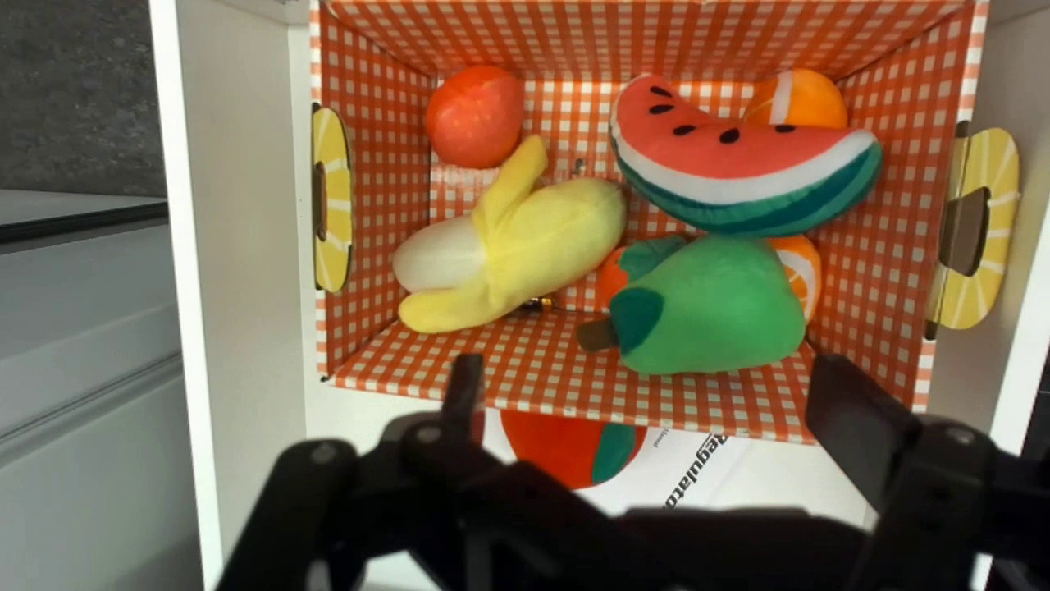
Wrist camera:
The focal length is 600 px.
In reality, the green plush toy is 0.05 m wide.
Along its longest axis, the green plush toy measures 0.09 m.
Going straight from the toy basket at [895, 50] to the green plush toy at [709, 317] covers 0.14 m.
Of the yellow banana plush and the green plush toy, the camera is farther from the yellow banana plush.
